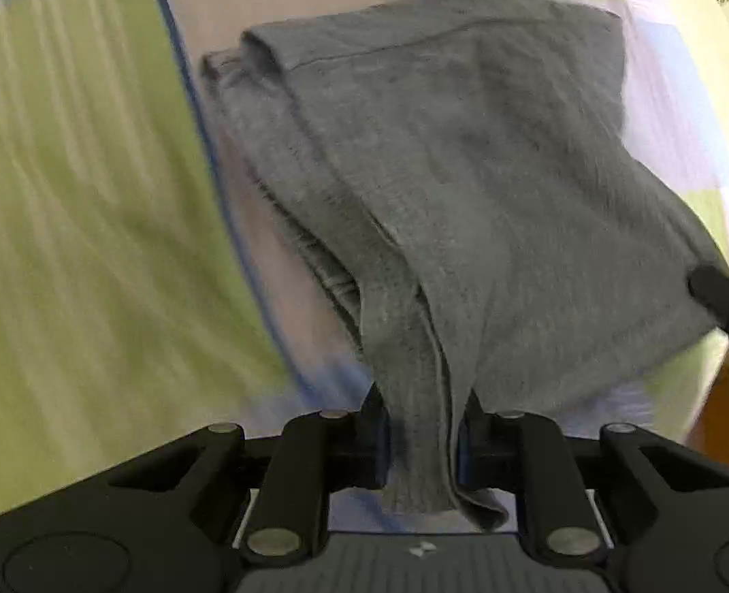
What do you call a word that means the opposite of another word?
An antonym

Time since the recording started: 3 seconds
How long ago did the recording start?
3 seconds ago

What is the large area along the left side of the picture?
Green patterned fabric

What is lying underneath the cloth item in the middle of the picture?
A multicoloured patterned fabric cover

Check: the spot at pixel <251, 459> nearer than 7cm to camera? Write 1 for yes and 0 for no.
0

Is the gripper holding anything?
Yes, it is pinching a piece of grey cloth between its jaws.

